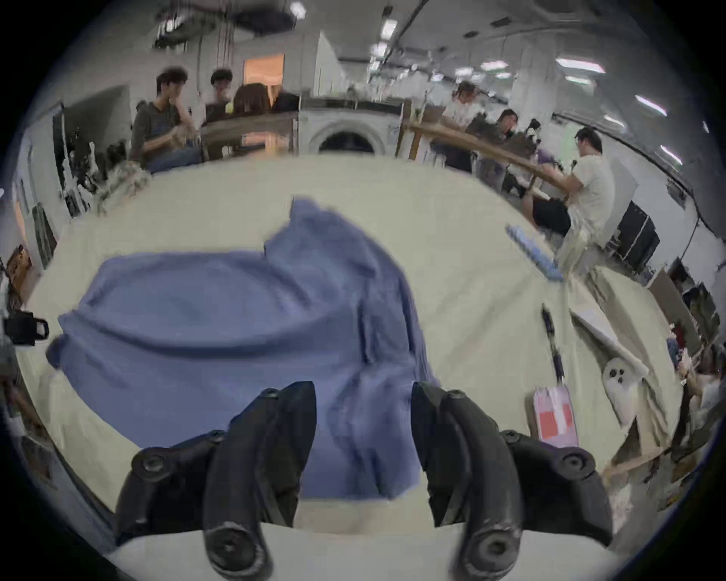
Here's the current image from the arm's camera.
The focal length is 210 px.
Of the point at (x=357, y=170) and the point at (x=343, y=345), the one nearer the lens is the point at (x=343, y=345).
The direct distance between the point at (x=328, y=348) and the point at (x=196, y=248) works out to twenty-nine centimetres.
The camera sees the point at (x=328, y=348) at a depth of twenty centimetres.
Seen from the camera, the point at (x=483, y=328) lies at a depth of twenty-five centimetres.
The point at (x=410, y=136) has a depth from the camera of one hundred five centimetres.
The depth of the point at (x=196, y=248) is twenty-nine centimetres.
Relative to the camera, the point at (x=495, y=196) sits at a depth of sixty-nine centimetres.
